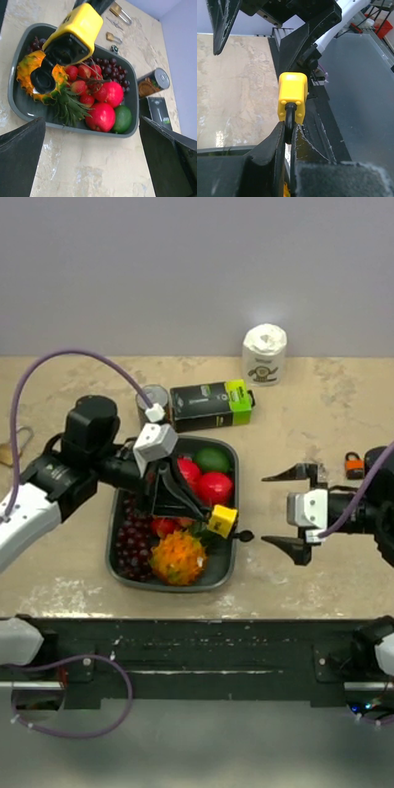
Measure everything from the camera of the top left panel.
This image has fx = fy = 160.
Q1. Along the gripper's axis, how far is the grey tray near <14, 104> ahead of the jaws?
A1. 0.109 m

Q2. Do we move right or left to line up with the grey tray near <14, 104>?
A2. left

